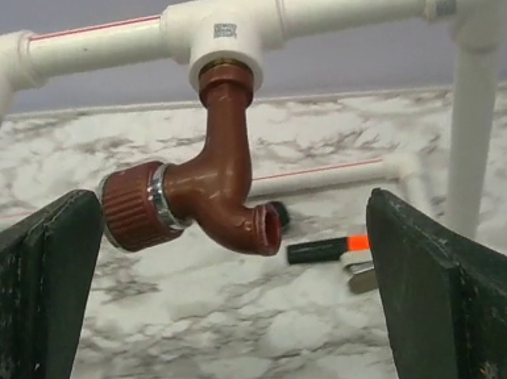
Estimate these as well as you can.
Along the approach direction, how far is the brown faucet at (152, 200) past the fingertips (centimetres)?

3.7 cm

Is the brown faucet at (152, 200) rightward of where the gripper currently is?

no

